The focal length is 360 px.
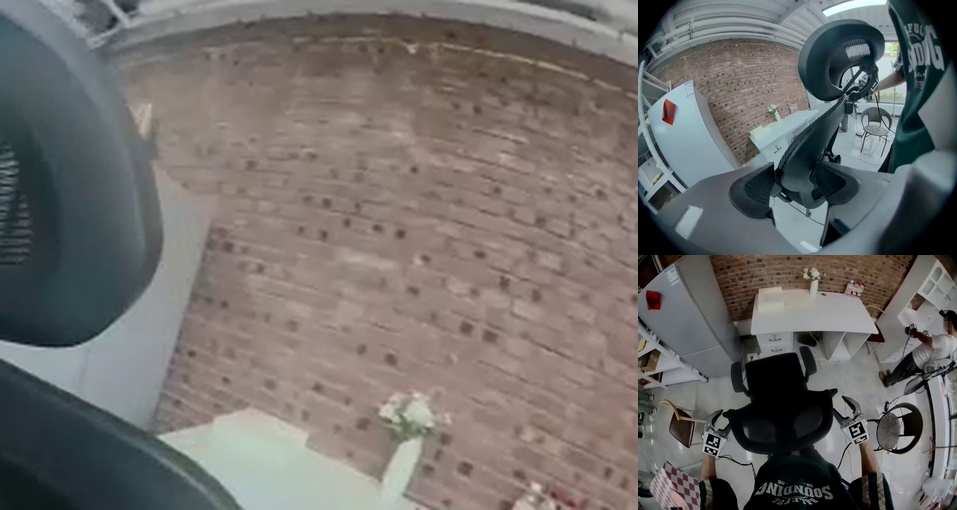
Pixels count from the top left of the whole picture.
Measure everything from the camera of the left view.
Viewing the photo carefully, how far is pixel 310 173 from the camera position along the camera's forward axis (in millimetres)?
1519

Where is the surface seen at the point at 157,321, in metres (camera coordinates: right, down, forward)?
(-0.582, 0.231, 1.229)

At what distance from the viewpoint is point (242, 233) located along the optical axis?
1.512 m

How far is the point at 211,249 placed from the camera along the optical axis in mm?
1521

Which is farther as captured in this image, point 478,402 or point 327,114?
point 327,114

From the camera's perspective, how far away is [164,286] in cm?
122.9

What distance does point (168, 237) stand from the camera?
121.0 centimetres

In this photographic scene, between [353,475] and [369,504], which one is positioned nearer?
[369,504]

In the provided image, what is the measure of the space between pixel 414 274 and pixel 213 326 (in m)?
0.780

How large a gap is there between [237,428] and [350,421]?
41.4 cm

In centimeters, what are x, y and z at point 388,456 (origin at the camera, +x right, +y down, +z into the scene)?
(28.5, 65.7, 118.0)

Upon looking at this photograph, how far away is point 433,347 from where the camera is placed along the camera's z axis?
1.265 m

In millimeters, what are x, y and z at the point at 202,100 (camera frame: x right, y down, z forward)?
(-505, -778, 1748)

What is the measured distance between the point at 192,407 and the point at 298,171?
3.483 ft

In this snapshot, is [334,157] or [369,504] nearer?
[369,504]

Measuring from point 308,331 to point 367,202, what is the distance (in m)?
0.520

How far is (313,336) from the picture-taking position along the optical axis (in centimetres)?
134.5

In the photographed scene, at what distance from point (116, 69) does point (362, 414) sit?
90.09 inches

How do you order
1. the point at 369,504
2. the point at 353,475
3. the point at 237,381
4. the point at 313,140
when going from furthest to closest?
the point at 313,140, the point at 237,381, the point at 353,475, the point at 369,504

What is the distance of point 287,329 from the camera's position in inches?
53.84

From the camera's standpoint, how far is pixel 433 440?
1177 mm

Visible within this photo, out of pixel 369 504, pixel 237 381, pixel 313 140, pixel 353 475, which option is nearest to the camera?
pixel 369 504

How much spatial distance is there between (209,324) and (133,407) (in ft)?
1.539
